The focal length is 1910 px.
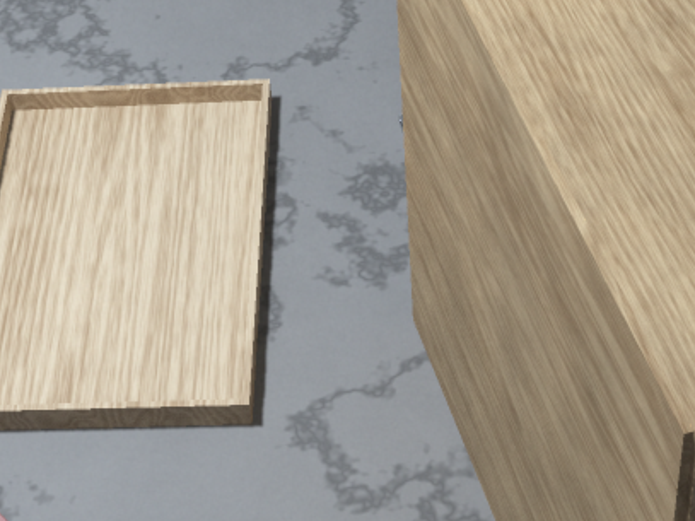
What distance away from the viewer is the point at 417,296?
3.543 feet

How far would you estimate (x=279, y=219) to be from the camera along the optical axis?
3.858 feet

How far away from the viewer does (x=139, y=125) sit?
4.063ft

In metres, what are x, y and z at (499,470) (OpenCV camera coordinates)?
(0.077, 0.106, 0.969)

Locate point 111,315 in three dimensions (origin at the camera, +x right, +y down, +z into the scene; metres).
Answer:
(-0.139, 0.032, 1.125)

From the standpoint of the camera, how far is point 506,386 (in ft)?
2.97

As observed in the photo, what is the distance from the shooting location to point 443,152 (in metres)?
0.92

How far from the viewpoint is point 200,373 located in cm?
109.0

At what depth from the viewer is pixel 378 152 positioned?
1.21 m

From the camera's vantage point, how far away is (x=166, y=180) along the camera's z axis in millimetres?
1202

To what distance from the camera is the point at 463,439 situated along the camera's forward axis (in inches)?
41.17

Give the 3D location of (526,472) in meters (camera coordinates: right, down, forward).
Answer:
(0.085, 0.100, 0.906)
